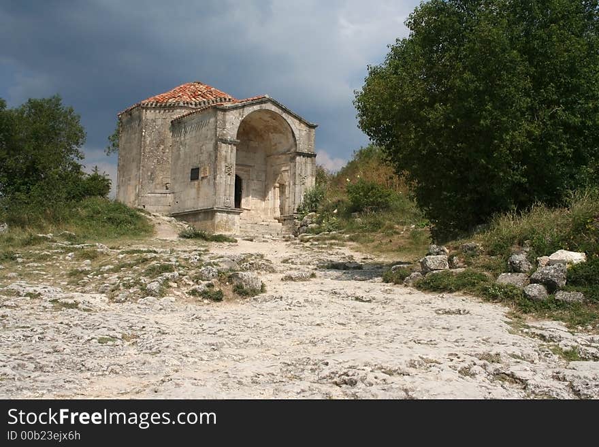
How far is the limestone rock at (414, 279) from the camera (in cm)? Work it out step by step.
Edge pixels: (405, 285), (420, 272)
Physical size ≈ 36.8 cm
Apparent size = √((420 - 405)² + (285 - 272)²) = 20 px
Focal length ≈ 590 px
Distance from the camera = focal length · physical size / apparent size = 590 · 36.8 / 20 = 1085.6 cm
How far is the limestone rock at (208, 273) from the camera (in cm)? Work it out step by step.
Edge pixels: (197, 274), (218, 274)
Physical size ≈ 37.1 cm
Apparent size = 218 - 197 = 21 px
Distance from the camera = focal length · physical size / apparent size = 590 · 37.1 / 21 = 1042.3 cm
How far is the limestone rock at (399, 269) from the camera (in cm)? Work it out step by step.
Edge pixels: (390, 268), (411, 268)
Physical size ≈ 41.8 cm
Apparent size = 411 - 390 = 21 px
Distance from the camera = focal length · physical size / apparent size = 590 · 41.8 / 21 = 1174.4 cm
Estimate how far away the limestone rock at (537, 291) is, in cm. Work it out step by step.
Edge pixels: (523, 292), (547, 292)
Physical size ≈ 35.7 cm
Apparent size = 547 - 523 = 24 px
Distance from the camera = focal length · physical size / apparent size = 590 · 35.7 / 24 = 877.6 cm
